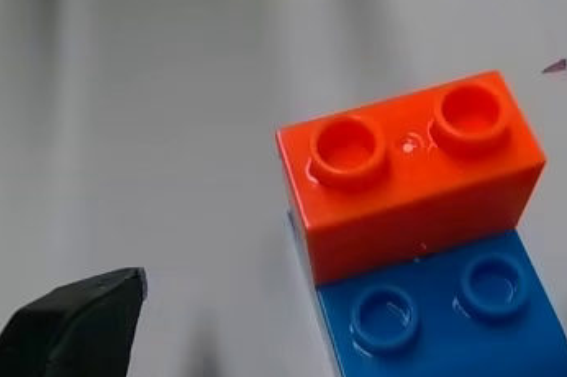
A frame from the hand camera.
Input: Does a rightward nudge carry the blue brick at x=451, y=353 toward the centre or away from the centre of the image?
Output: away from the centre
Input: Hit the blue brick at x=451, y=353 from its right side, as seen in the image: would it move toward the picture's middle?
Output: yes
